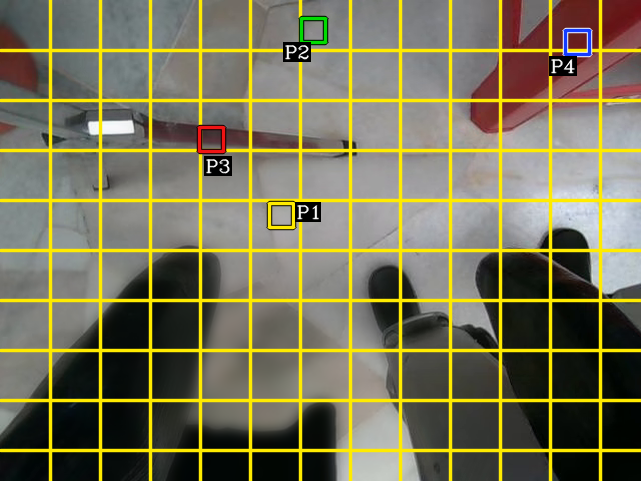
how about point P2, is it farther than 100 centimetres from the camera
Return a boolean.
False
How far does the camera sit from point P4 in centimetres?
Roughly 36.6 centimetres
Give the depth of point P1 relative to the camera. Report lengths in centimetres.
Roughly 65.4 centimetres
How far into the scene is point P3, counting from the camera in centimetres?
Roughly 41.3 centimetres
